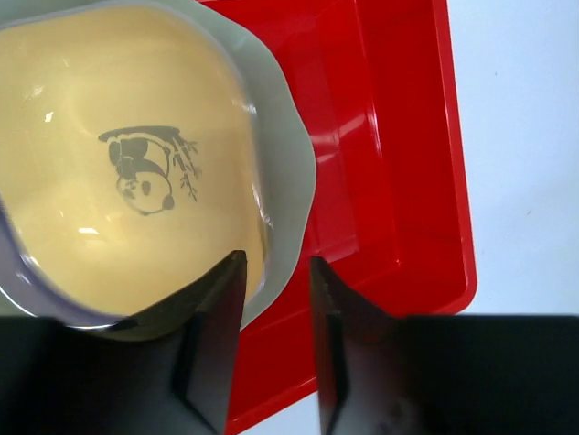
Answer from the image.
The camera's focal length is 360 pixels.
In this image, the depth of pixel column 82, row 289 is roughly 211 millimetres.
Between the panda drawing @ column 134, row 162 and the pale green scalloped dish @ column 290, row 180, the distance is 97 millimetres.
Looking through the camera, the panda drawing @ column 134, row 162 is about 221 millimetres away.
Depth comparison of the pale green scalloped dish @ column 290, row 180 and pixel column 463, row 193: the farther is pixel column 463, row 193.
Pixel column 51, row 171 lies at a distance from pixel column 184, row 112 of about 83 millimetres.
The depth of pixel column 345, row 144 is 309 millimetres.
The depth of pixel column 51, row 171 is 205 millimetres.
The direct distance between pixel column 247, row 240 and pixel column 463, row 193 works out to 168 millimetres.
